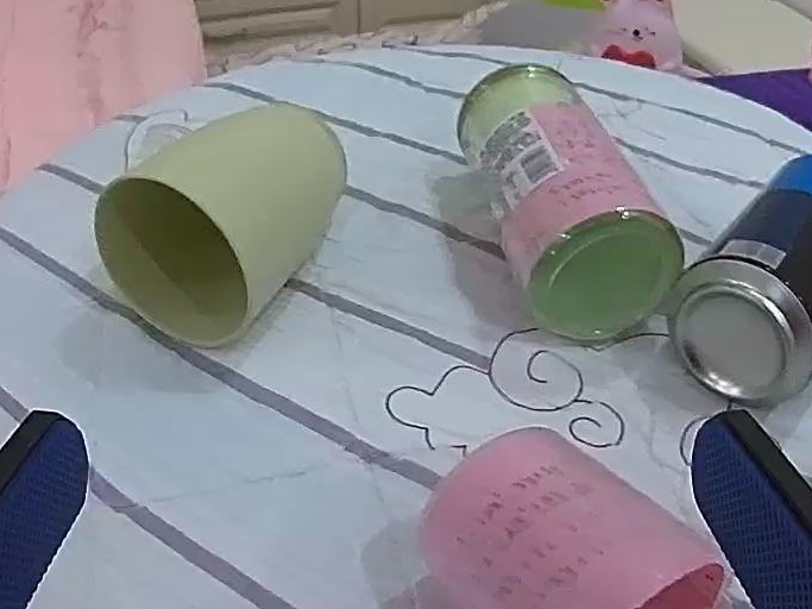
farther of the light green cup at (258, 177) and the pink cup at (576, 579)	light green cup
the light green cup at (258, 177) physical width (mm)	73
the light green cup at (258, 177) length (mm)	117
